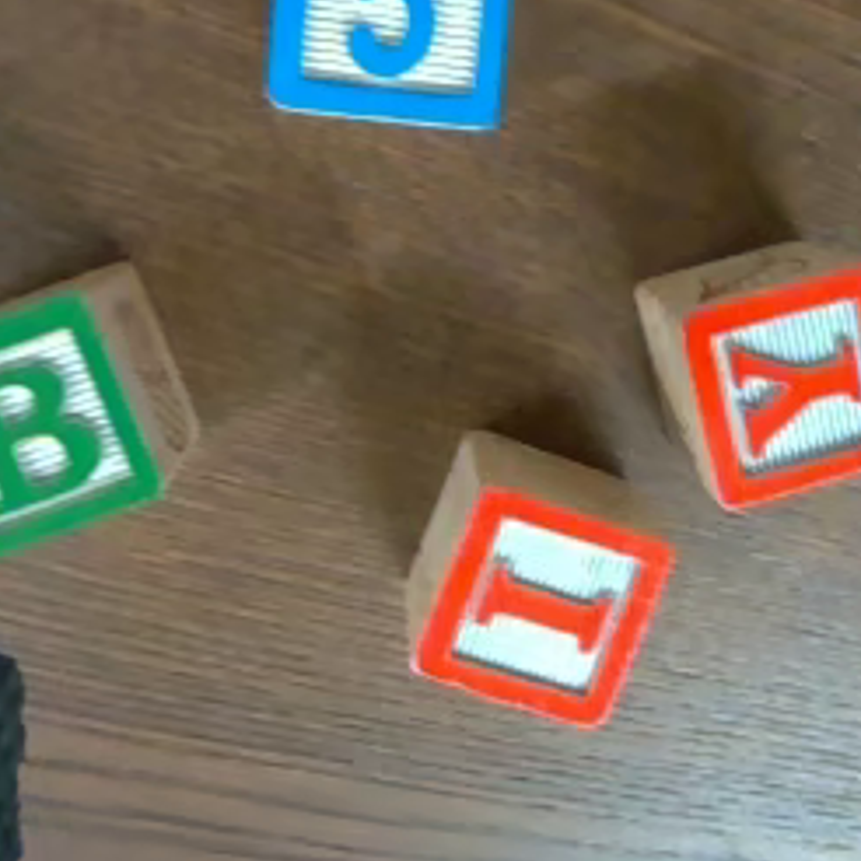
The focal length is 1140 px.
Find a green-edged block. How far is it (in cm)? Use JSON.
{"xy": [5, 411], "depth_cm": 14.9}
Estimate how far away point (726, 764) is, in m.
0.206
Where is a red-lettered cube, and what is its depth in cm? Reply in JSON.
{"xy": [533, 586], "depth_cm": 16.3}
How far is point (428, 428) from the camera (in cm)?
18.9
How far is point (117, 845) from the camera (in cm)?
19.2
